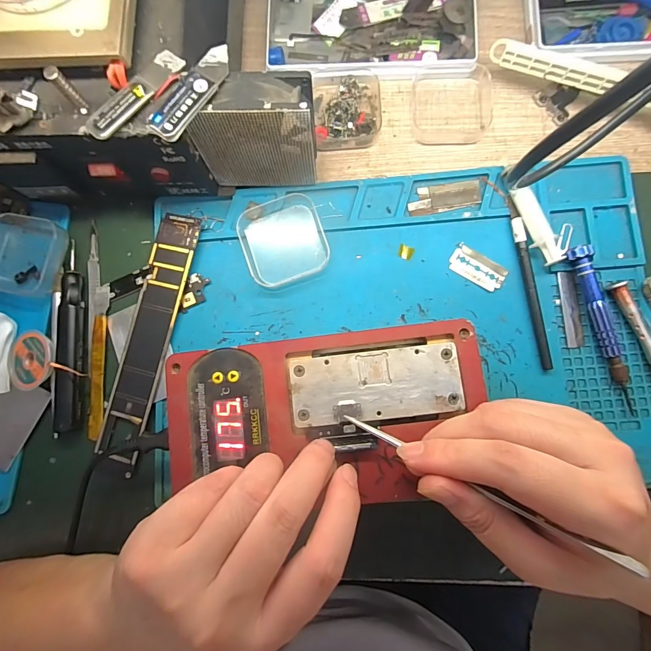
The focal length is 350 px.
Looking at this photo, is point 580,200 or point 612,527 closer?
point 612,527

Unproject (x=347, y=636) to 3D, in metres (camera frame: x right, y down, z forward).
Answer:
(0.021, 0.295, 0.335)

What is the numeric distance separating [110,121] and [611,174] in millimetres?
358

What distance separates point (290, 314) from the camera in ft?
0.916

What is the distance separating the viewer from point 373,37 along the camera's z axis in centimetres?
30.6

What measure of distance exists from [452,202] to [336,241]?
0.098 meters

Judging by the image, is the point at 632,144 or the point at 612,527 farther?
the point at 632,144

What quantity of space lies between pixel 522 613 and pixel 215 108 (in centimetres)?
67.9

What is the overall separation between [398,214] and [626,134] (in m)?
0.199

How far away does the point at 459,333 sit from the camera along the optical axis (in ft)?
0.709

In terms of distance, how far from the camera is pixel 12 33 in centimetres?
20.3

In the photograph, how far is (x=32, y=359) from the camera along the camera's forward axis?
27.1 centimetres

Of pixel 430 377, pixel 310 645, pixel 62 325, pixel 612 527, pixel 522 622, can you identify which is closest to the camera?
pixel 612 527

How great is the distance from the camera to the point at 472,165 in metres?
0.292

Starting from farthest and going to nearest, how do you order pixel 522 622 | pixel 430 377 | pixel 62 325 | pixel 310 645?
pixel 522 622 → pixel 310 645 → pixel 62 325 → pixel 430 377

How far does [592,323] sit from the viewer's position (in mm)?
262

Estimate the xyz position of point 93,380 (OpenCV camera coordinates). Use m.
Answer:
(-0.183, 0.043, 0.278)

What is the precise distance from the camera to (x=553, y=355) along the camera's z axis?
0.860 feet

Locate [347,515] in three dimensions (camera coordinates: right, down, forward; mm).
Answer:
(10, 85, 158)

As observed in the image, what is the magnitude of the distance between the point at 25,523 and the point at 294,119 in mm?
354

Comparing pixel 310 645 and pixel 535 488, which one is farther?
pixel 310 645

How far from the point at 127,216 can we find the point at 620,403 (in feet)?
1.348

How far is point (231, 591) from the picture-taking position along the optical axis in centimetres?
14.1
